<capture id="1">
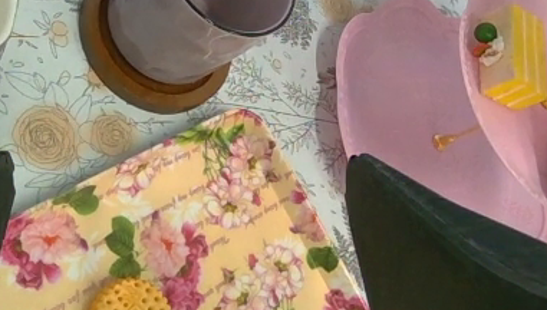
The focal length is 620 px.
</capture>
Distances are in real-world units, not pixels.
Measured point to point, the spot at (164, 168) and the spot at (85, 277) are 8.4 centimetres apart.
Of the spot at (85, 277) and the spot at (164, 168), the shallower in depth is the spot at (85, 277).
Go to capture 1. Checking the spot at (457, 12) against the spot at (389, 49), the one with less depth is the spot at (389, 49).
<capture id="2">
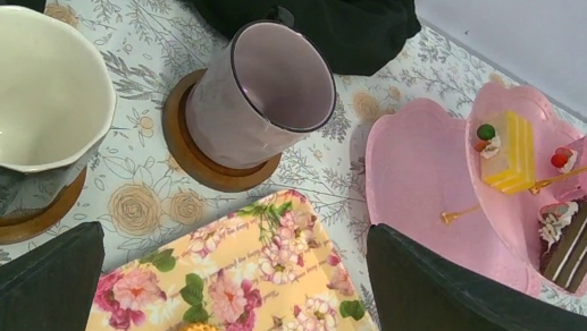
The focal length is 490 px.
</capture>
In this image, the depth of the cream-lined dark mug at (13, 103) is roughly 27.5 centimetres.
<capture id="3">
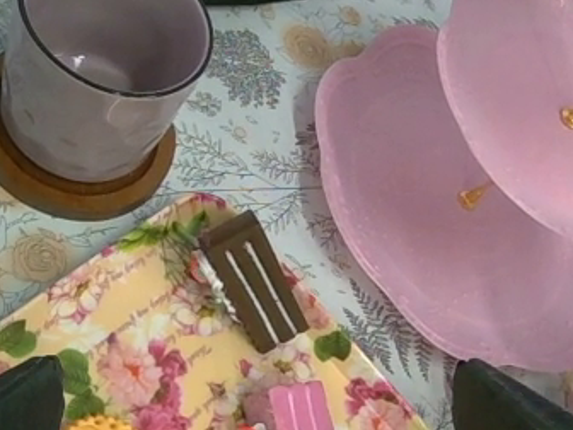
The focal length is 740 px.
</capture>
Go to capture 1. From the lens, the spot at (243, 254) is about 39.8 centimetres away.
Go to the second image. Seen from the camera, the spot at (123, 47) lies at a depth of 38.6 centimetres.
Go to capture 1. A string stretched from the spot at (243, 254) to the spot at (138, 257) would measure 7.3 centimetres.
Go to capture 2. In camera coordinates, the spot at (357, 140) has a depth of 51.1 centimetres.
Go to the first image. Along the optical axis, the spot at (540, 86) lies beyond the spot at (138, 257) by 7.1 centimetres.
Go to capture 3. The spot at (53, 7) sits 35.8 centimetres from the camera.
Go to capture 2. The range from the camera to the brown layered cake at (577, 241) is 41.0 centimetres.
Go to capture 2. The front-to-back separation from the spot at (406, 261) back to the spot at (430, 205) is 42.1 centimetres.
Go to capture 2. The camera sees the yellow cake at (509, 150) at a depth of 41.9 centimetres.
